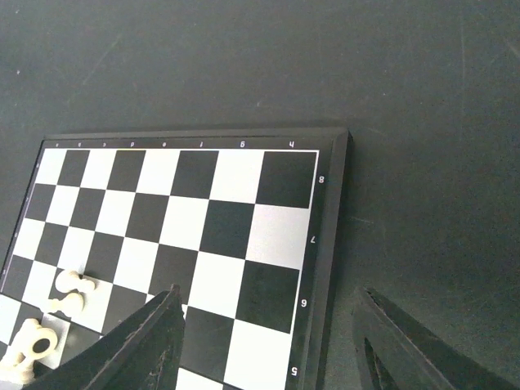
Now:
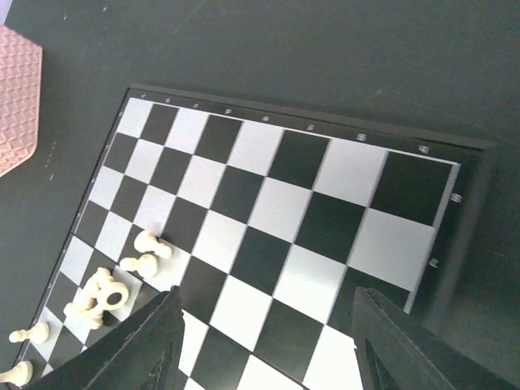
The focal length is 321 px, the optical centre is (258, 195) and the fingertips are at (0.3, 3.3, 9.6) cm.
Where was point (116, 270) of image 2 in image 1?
[44, 318]
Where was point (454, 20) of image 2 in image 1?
[307, 35]
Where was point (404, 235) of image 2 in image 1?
[287, 221]
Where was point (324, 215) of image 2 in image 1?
[221, 219]
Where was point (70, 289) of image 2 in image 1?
out of view
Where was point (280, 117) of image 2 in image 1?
[176, 140]
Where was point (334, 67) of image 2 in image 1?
[220, 90]
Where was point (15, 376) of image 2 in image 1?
out of view
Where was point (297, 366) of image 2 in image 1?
[216, 366]
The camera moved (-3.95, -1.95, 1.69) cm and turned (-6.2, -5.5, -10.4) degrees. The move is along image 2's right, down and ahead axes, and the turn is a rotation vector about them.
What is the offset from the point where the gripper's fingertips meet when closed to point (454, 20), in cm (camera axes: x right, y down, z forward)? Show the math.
In image 1: (307, 35)
Lens distortion: small
With the camera's turn undone = (307, 35) rotated by (6.2, 5.5, 10.4) degrees = (377, 0)
Disparity in x = 377 − 454 = -77 px
Pixels from centre = 377 − 258 = 119 px
Depth = (focal length × move right − pixels from centre × move ahead) ÷ disparity = (321 × (-3.95) − 119 × 1.69) ÷ (-77) = (-1267.95 − 201.11) ÷ (-77) = -1469.06 ÷ (-77) = 19.1 cm
Right of the camera ≈ 11.8 cm
Down from the camera ≈ -10.6 cm
Offset = (right, down, depth) − fingertips = (11.8, -10.6, 19.1) − (0.3, 3.3, 9.6) = (11.5, -13.9, 9.5) cm
Between the fingers? no
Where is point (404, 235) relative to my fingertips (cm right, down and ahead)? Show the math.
In image 1: (287, 221)
Lens distortion: small
With the camera's turn undone = (287, 221) rotated by (6.2, 5.5, 10.4) degrees = (316, 194)
Disparity in x = 316 − 404 = -88 px
Pixels from centre = 316 − 258 = 58 px
Depth = (focal length × move right − pixels from centre × move ahead) ÷ disparity = (321 × (-3.95) − 58 × 1.69) ÷ (-88) = (-1267.95 − 98.02) ÷ (-88) = -1365.97 ÷ (-88) = 15.5 cm
Right of the camera = (x − centre x) × depth ÷ focal length = (404 − 258) × 15.5 ÷ 321 = 7.0 cm
Down from the camera = (y − centre y) × depth ÷ focal length = (235 − 195) × 15.5 ÷ 321 = 1.9 cm
Offset = (right, down, depth) − fingertips = (7.0, 1.9, 15.5) − (0.3, 3.3, 9.6) = (6.7, -1.4, 5.9) cm
Between the fingers? no
